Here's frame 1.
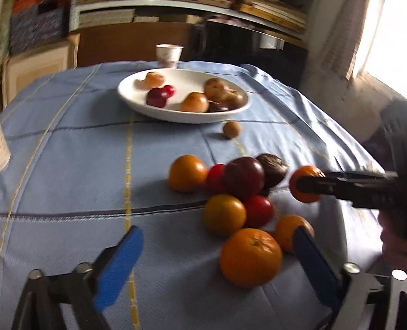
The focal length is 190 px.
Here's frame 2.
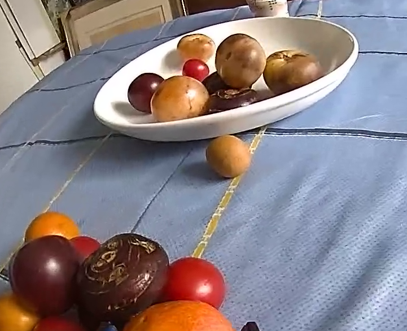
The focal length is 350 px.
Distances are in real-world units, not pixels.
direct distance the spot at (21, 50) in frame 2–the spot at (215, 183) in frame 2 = 158.7cm.
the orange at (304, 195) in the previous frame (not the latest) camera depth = 18.6cm.
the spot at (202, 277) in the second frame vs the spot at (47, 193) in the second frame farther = The spot at (47, 193) in the second frame.
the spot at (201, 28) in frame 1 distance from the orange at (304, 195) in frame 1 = 139.3cm.
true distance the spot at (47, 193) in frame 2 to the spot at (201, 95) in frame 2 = 16.4cm.
